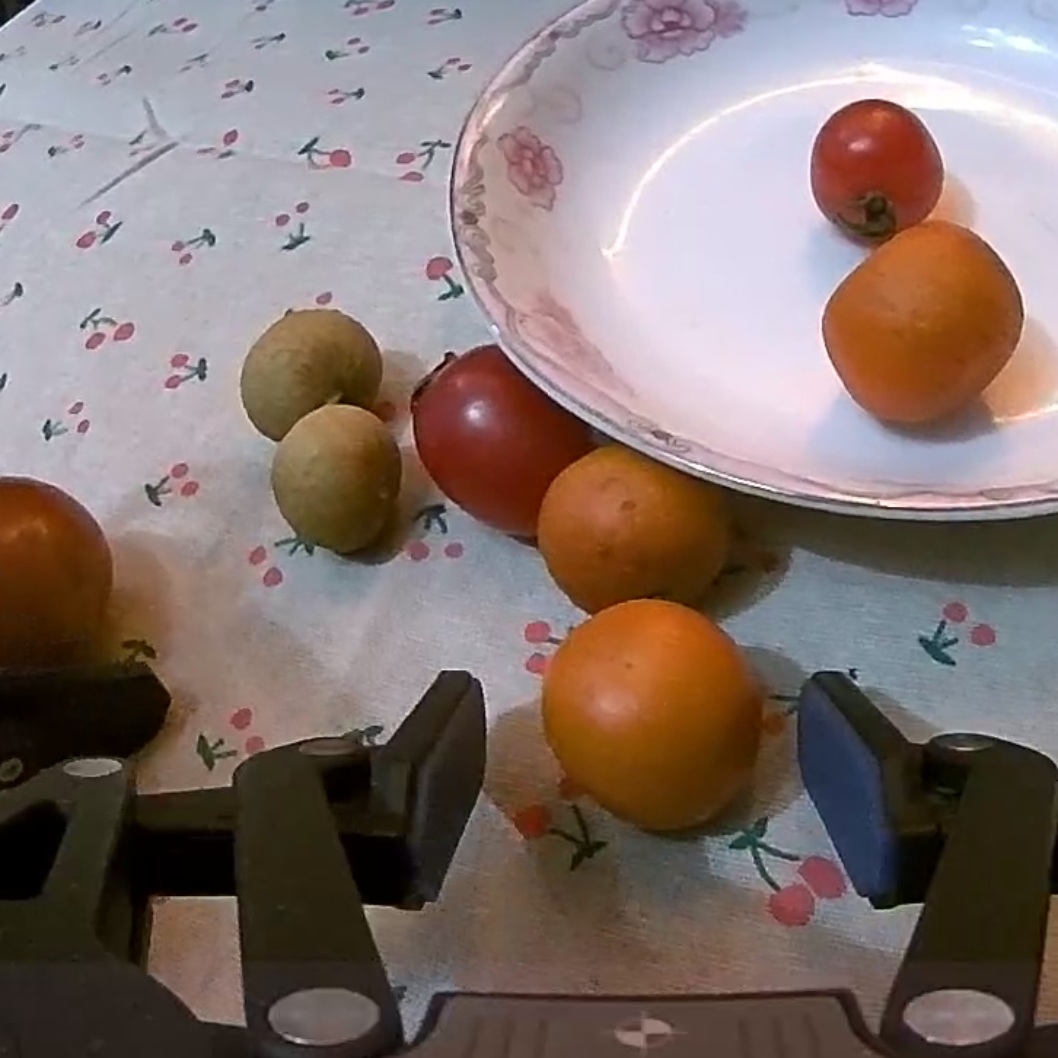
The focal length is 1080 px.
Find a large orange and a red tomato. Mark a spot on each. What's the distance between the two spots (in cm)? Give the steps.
Large orange: at (653, 710), depth ≈ 14.2 cm
Red tomato: at (872, 158), depth ≈ 20.6 cm
Gap across the image ≈ 10.2 cm
Depth gap = 20.6 - 14.2 = 6.4 cm
Total distance = √(gap across the image² + depth gap²) = √(10.2² + 6.4²) = 12.0 cm
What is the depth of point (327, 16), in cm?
32.6
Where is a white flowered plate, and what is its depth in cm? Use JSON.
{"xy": [644, 244], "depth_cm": 22.7}
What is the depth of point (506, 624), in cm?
18.4
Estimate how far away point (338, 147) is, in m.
0.277
